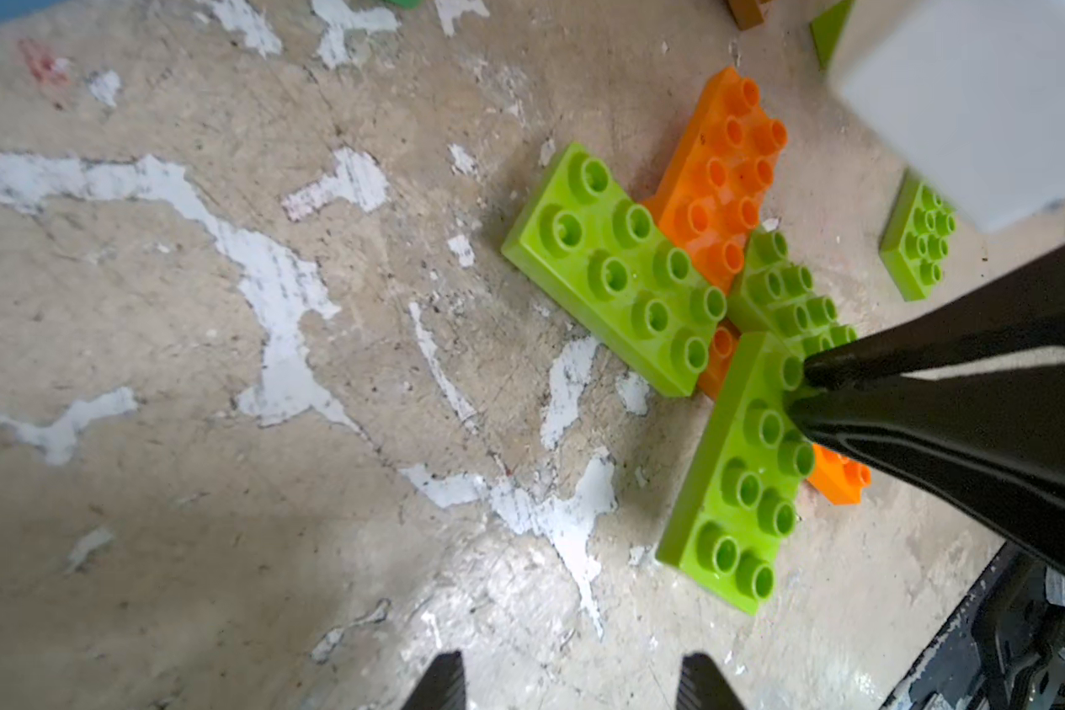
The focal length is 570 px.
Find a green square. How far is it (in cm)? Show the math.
Pixel: (587, 241)
Edge pixels: (536, 194), (706, 345)
Size in the image = sqrt((706 - 536)**2 + (345 - 194)**2) = 227 px
Physical size ~ 5.8 cm
Distance = focal length * physical size / size in the image = 570 * 5.8 / 227 = 14.6 cm
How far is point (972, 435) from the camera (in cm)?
10.3
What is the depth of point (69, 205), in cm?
9.9
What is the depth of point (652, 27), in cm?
18.6
